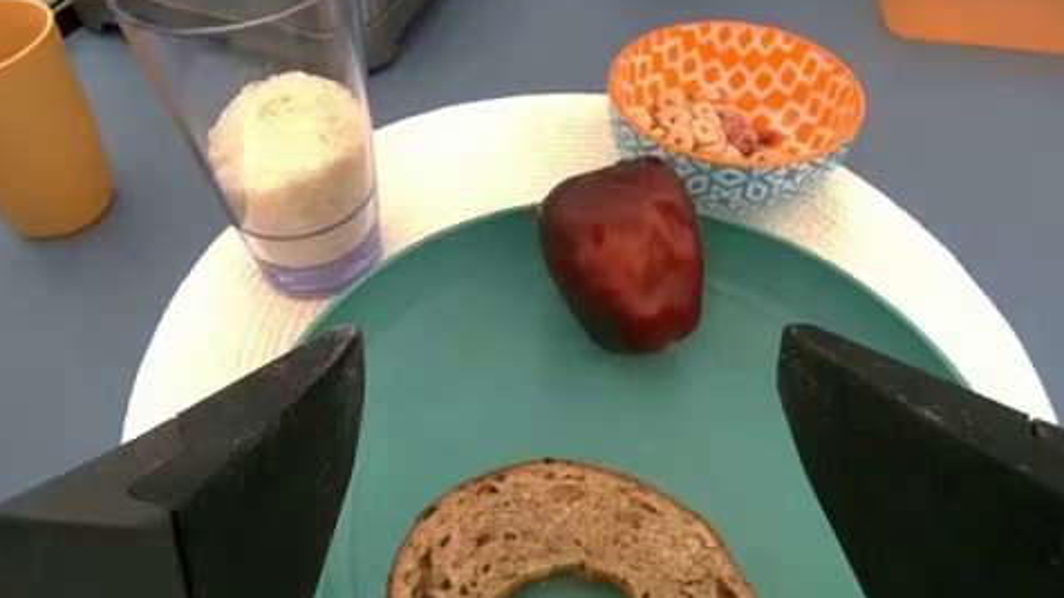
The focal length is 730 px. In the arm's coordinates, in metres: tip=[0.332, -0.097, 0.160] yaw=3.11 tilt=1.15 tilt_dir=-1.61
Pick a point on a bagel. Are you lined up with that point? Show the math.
Bagel: at (576, 547)
Going straight down, the gripper lands: below the picture
Error right in the picture ≈ 0.014 m
Error up in the picture ≈ 0.030 m
Picture right, in the arm's axes = (cos(yaw), sin(yaw)) = (cos(3.11), sin(3.11)) = (-1.000, 0.032)
Picture up, in the arm's axes = (-sin(yaw), cos(yaw)) = (-0.032, -1.000)
Move = error right * picture right + error up * picture up = 0.014 * (-1.000, 0.032) + 0.030 * (-0.032, -1.000) = (-0.015, -0.030) m
Goal = tip + move = (0.332, -0.097) + (-0.015, -0.030) = (0.317, -0.127) m
Length of the move = sqrt((-0.015)^2 + (-0.030)^2) = 0.034 m
Lined up (within 0.02 m)? 0.034 >= 0.02, so no
